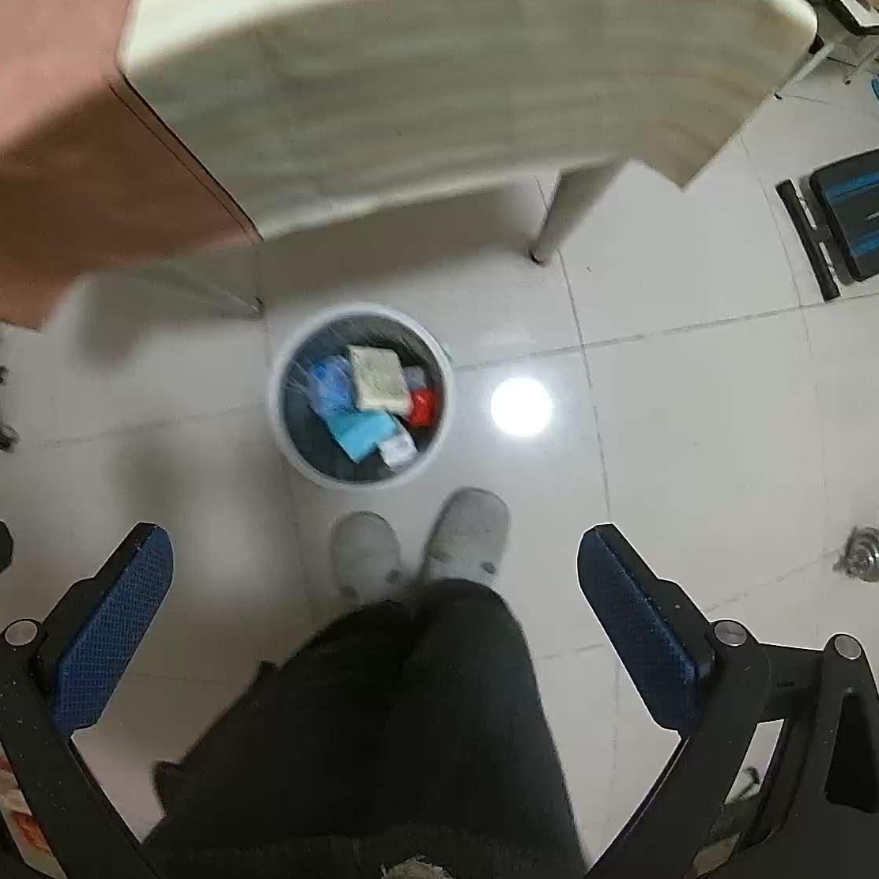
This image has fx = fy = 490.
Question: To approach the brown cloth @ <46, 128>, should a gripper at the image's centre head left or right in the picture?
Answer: Left

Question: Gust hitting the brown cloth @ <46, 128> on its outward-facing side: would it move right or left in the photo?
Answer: Right

